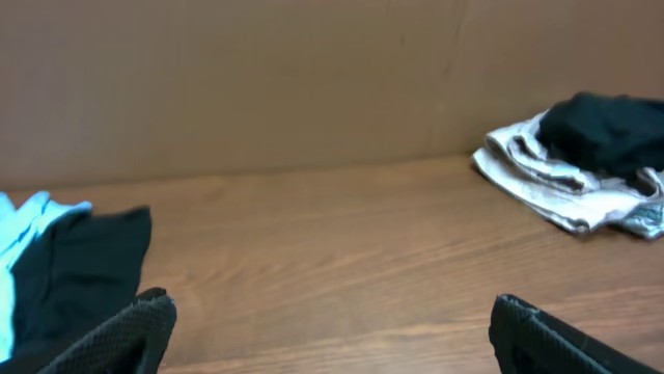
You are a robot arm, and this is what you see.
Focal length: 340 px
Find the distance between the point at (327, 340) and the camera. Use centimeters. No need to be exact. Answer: 34 cm
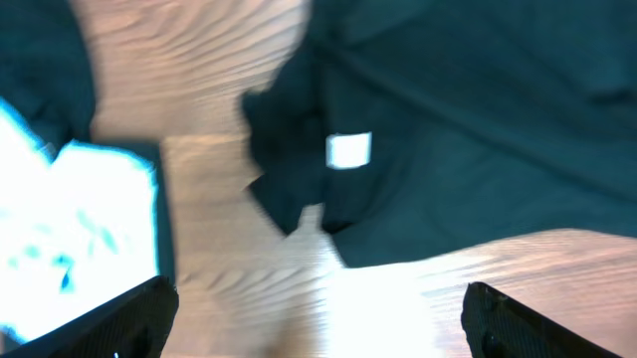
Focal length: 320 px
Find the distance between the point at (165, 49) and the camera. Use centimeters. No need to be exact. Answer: 31 cm
